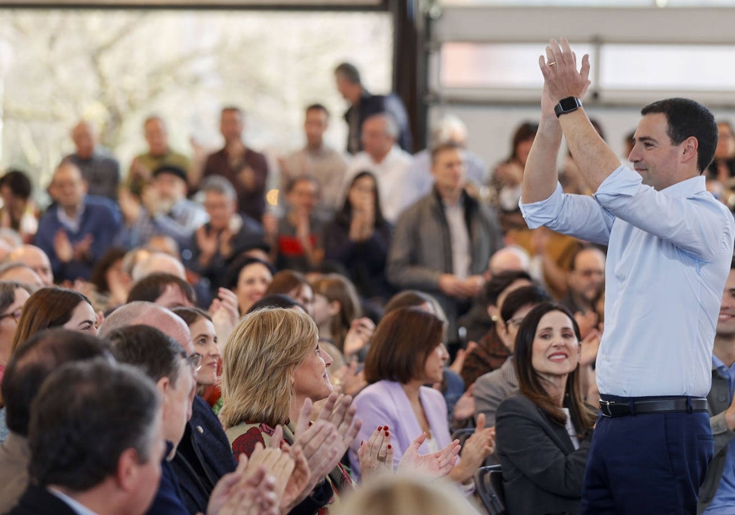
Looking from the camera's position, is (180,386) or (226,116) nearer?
(180,386)

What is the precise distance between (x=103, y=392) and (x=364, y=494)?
829 millimetres

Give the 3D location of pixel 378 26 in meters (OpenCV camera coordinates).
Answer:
(0.09, -1.99, 17.23)

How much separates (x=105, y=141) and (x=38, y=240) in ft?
13.2

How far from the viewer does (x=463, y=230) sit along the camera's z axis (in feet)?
42.9

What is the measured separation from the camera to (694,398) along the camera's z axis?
560cm

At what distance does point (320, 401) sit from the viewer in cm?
749

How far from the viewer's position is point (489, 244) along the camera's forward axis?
13040 millimetres

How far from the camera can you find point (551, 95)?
5.62 m

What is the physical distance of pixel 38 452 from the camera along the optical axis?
12.2 feet

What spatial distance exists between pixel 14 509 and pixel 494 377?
447cm

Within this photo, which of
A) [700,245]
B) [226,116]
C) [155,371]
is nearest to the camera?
[155,371]

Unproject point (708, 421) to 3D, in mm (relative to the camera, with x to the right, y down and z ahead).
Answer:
(960, 461, 5630)

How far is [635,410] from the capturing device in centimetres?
556

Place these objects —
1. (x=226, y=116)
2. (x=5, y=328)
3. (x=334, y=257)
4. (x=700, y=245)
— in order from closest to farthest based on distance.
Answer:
(x=700, y=245) → (x=5, y=328) → (x=334, y=257) → (x=226, y=116)

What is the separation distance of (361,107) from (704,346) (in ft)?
33.4

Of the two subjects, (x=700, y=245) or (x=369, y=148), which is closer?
(x=700, y=245)

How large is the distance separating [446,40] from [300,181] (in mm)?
2987

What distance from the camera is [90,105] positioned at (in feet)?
61.6

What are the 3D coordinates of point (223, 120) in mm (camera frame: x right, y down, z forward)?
(-1155, -1097, 16040)

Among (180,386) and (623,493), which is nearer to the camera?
(180,386)

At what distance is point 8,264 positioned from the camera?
9.91 m

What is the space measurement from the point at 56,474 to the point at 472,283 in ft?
28.0
